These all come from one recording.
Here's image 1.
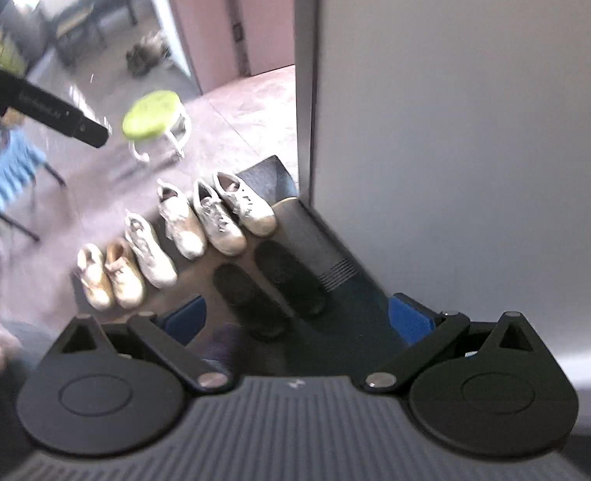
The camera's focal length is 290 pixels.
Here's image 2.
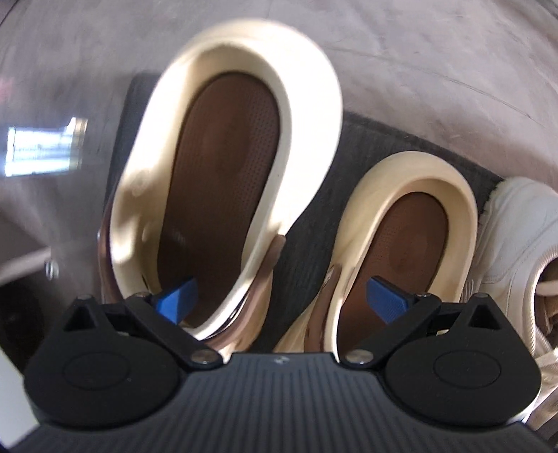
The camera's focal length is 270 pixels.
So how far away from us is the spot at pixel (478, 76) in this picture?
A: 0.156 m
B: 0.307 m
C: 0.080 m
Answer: A
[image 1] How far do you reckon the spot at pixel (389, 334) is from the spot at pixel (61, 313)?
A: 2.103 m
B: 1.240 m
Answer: B
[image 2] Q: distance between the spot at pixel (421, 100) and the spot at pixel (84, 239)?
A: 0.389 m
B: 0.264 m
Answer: A
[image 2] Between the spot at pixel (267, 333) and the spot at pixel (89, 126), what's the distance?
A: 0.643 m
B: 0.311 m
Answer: B
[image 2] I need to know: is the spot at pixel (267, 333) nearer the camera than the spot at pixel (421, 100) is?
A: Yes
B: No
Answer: B
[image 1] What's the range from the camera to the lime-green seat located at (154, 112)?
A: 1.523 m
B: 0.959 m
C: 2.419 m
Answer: B
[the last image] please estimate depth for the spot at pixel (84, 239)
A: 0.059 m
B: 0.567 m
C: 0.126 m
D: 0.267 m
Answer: D
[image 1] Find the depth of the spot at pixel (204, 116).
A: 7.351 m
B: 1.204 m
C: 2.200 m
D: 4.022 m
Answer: B
